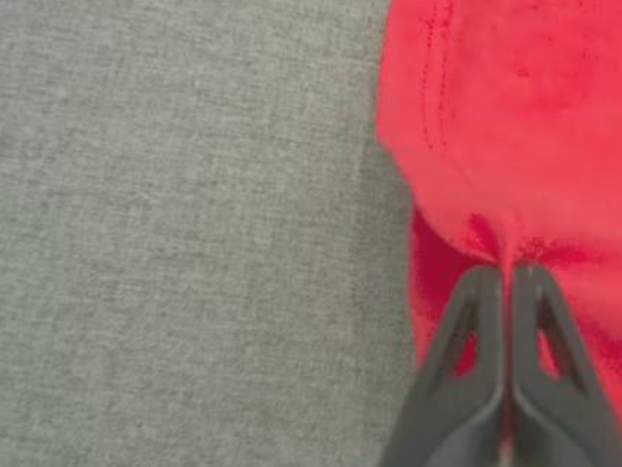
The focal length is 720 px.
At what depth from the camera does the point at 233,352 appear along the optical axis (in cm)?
17.7

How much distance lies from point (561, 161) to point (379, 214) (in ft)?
0.17

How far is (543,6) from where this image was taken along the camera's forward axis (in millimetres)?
207

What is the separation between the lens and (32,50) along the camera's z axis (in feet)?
0.68

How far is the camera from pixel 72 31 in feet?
0.68

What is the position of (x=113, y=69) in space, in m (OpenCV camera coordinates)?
(-0.049, -0.043, 0.203)

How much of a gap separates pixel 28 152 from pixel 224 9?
6.3cm

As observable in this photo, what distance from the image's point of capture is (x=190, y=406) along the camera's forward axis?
174mm

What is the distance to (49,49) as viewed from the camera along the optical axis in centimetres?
20.6

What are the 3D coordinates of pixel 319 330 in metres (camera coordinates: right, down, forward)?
(0.003, 0.023, 0.178)

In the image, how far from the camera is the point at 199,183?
7.51 inches

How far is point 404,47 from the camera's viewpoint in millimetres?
198

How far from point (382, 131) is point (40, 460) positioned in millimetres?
107

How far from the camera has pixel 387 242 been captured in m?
0.18

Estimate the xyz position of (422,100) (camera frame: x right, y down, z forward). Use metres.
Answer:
(0.030, -0.035, 0.188)

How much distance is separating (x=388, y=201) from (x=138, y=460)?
0.08m

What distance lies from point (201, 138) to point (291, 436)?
7.9cm

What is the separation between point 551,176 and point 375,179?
0.05 m
